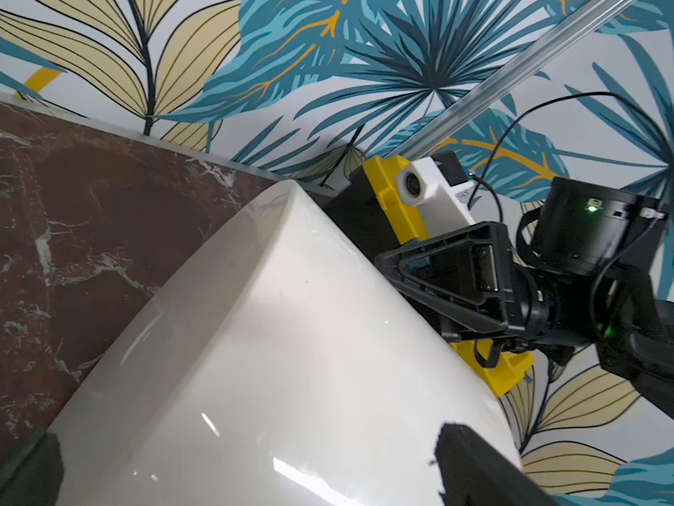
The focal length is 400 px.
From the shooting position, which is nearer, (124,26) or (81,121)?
(124,26)

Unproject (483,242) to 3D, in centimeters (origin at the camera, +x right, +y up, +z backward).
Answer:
(9.1, 0.8, -28.8)

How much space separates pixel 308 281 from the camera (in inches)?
6.57

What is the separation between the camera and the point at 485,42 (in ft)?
2.313

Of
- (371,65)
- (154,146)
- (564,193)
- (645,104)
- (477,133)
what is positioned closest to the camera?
(564,193)

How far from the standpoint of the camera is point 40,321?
0.285 m

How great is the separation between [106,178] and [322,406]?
0.375 metres

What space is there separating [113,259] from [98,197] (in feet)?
0.228

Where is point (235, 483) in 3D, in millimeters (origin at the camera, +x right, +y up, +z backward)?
(-33, -69, -129)

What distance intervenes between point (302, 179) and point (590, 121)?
1.600 feet

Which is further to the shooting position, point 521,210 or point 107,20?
point 521,210

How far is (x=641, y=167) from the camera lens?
0.710m

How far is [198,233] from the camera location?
478 mm

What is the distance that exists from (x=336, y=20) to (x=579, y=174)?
1.580ft

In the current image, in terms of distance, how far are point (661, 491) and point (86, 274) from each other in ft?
2.669

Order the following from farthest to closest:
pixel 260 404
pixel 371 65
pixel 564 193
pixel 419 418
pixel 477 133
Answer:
1. pixel 477 133
2. pixel 371 65
3. pixel 564 193
4. pixel 419 418
5. pixel 260 404

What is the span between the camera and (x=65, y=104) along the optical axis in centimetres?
40.0

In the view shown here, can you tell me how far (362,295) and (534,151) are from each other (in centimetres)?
70.3

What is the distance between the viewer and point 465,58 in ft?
2.345

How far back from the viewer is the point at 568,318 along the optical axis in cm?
35.6

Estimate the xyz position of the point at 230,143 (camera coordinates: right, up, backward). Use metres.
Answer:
(-0.172, 0.166, -0.607)

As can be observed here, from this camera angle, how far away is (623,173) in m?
0.721

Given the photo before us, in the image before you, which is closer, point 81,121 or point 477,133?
point 81,121
